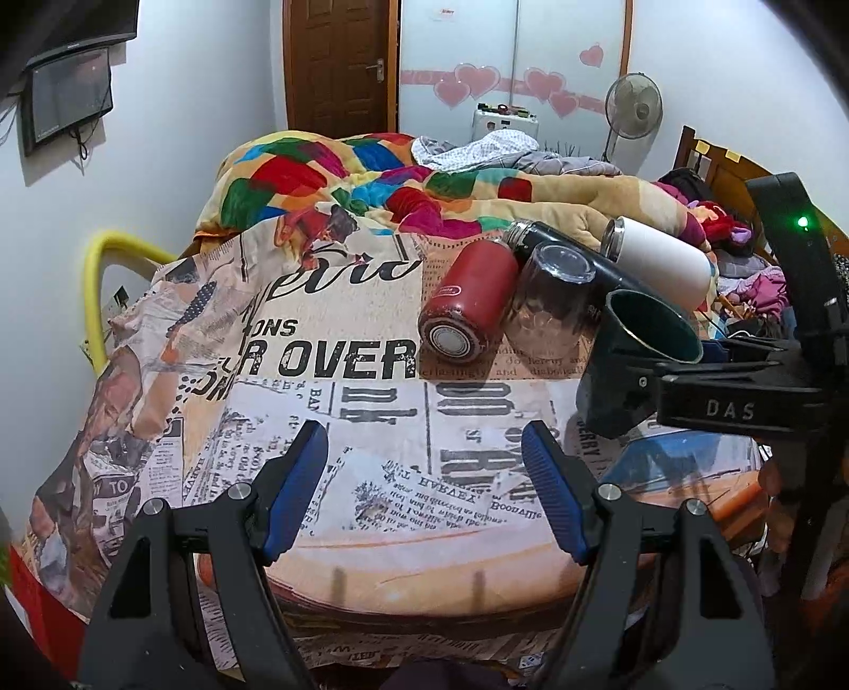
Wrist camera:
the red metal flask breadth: 5.4 cm
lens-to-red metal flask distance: 22.6 cm
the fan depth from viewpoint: 111.3 cm
